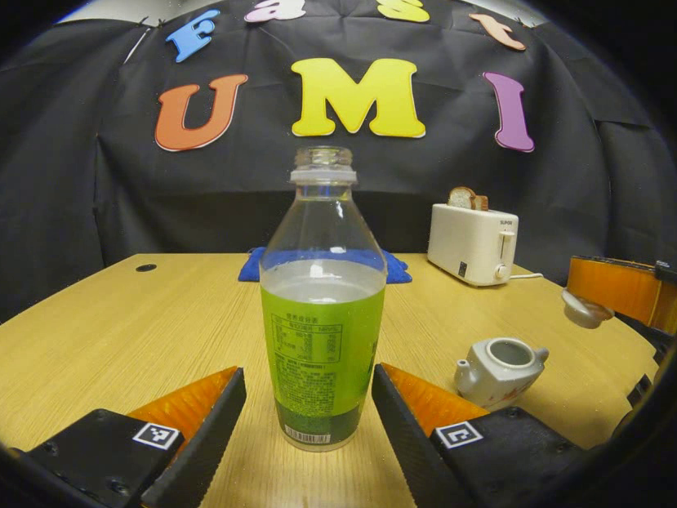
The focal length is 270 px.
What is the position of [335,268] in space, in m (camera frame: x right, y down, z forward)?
(-0.001, 0.006, 0.100)

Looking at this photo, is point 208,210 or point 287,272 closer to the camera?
point 287,272

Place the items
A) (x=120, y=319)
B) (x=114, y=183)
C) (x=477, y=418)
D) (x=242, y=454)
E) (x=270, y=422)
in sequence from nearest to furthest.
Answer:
(x=477, y=418), (x=242, y=454), (x=270, y=422), (x=120, y=319), (x=114, y=183)

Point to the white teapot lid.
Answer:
[584,309]

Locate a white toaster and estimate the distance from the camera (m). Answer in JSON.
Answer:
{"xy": [473, 243], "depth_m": 0.420}

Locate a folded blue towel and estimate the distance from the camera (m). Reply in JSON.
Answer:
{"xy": [251, 265], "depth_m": 0.480}

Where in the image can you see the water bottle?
(322, 310)

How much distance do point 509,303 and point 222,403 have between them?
1.442 feet

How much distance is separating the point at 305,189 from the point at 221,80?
0.73 meters

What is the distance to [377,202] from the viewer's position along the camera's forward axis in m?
0.59

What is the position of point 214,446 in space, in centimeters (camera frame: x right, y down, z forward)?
(-4.8, 9.1, 6.9)

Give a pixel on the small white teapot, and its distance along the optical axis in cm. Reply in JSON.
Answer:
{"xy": [499, 372], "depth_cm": 12.6}

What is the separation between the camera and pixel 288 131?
1.812 ft

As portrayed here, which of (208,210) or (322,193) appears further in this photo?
(208,210)

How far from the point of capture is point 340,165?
0.346ft

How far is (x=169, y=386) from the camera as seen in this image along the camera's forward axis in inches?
6.33

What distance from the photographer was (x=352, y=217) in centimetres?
10.8

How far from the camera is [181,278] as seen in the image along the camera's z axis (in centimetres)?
42.3

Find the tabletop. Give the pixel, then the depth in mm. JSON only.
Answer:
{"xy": [112, 335], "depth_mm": 210}

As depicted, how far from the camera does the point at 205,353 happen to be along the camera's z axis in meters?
0.22

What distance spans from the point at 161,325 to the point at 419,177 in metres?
0.61

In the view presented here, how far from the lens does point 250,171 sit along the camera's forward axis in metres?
0.57

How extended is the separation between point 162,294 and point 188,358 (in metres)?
0.20
